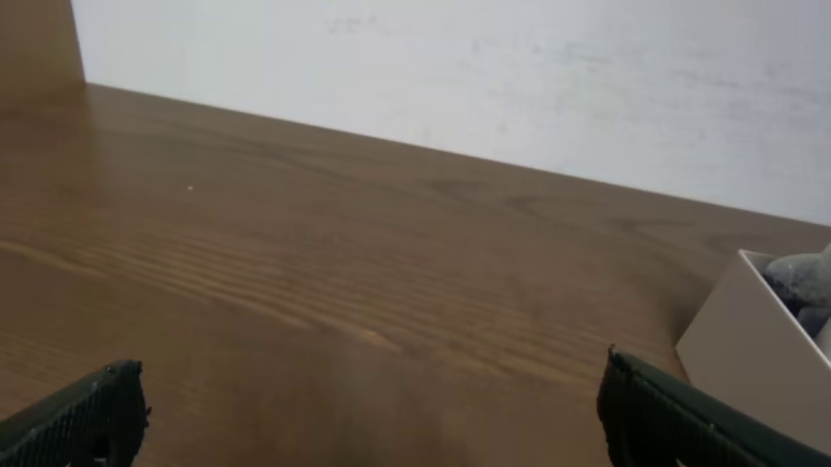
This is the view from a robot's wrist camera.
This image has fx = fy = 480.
The approach depth from the fingertips to the container @ 741,338 is about 15.1cm.
Centering the tool tip on the container @ 741,338 calls for a sideways translation of 22.6cm right.
